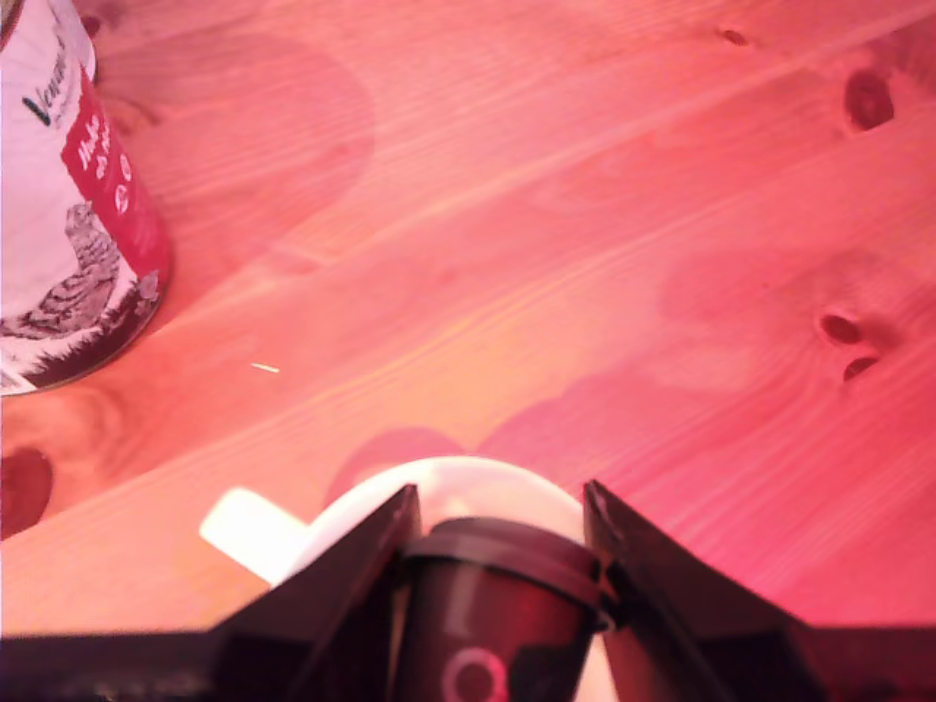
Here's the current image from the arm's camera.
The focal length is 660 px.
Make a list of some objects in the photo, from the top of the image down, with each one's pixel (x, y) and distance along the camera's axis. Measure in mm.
- tin can: [85, 249]; 190 mm
- white mug: [271, 543]; 146 mm

